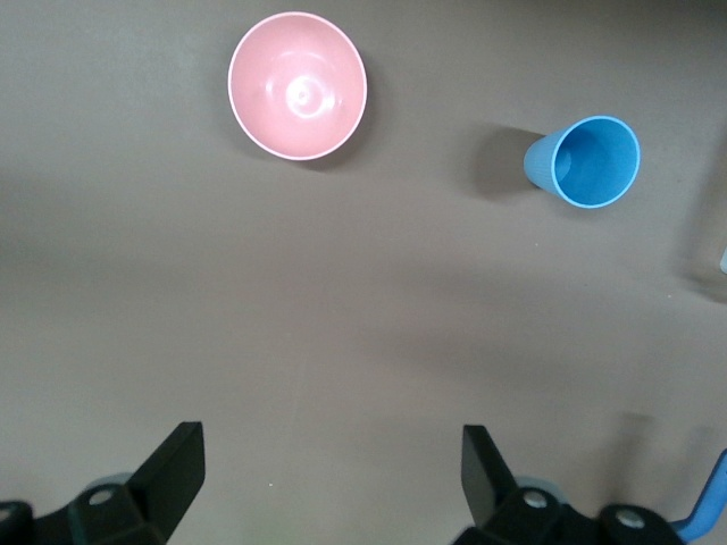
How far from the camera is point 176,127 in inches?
19.10

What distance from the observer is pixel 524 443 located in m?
0.601

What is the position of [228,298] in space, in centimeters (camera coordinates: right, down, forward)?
(-16.7, 2.9, 53.5)

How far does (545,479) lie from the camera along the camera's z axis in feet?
2.023

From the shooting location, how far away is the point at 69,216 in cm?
50.6

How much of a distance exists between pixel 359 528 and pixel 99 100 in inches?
25.29

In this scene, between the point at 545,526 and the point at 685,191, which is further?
the point at 685,191

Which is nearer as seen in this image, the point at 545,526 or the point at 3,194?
the point at 545,526

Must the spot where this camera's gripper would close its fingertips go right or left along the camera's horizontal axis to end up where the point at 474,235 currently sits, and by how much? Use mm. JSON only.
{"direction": "right", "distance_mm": 140}

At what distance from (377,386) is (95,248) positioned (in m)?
0.383

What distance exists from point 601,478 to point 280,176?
1.976ft

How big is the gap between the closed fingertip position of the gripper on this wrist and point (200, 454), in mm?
48

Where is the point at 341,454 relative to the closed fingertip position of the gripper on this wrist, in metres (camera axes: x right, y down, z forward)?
(-0.023, 0.186, 0.433)

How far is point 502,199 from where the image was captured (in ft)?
1.694

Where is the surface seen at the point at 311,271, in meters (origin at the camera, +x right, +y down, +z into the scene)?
(-0.065, -0.003, 0.530)

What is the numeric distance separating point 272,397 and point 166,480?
0.466 metres

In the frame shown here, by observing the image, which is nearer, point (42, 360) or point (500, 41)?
point (500, 41)

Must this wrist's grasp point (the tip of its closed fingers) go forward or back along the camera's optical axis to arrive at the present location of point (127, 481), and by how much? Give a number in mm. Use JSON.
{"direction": "back", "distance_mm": 52}

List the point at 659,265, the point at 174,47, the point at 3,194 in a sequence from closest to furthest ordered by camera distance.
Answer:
the point at 174,47
the point at 3,194
the point at 659,265

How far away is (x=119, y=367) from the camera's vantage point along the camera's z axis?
555 mm

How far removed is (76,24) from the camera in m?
0.456

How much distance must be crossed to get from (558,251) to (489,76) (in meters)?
0.221

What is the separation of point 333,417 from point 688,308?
48.1 cm

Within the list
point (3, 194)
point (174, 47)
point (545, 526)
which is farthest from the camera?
point (3, 194)

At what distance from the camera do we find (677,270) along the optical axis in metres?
0.545

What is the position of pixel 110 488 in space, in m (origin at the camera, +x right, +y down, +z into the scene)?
(-0.066, 0.055, 0.112)

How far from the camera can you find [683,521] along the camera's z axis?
0.546m
